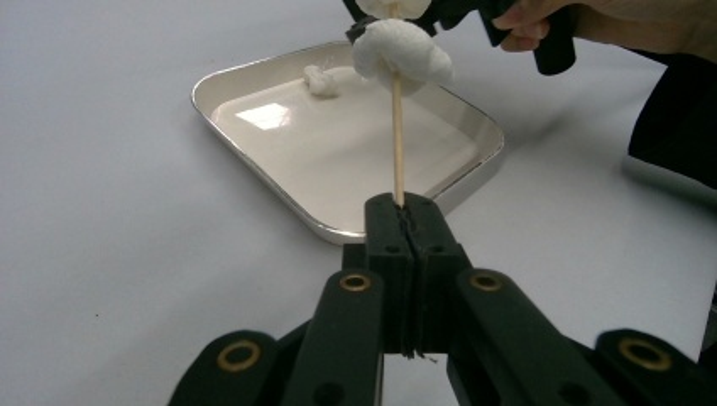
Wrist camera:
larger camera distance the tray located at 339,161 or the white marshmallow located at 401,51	The tray
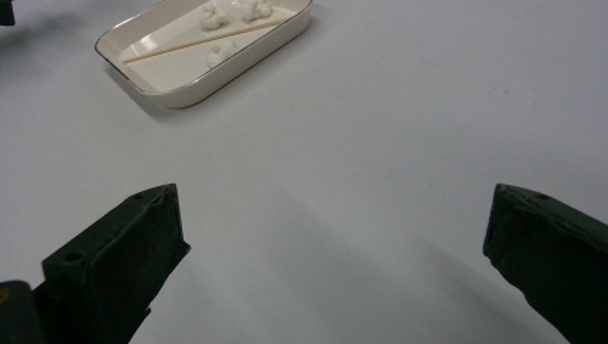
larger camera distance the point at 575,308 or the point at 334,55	The point at 334,55
